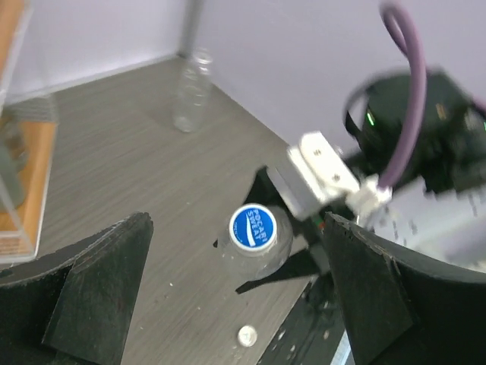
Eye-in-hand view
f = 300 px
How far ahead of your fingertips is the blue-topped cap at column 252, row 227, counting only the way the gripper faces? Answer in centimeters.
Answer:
1.3cm
